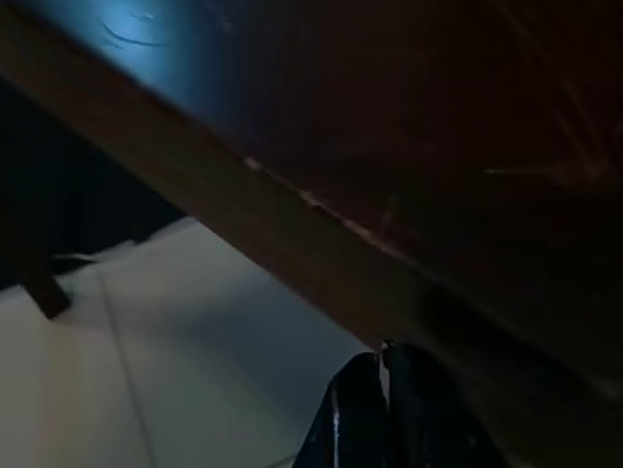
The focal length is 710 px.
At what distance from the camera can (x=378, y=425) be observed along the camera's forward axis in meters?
0.08

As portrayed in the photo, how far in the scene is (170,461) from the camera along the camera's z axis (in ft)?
2.87

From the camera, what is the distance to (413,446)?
8.0 centimetres

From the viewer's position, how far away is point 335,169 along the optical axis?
0.10 meters

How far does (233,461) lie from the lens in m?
0.86

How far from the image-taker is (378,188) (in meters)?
0.10
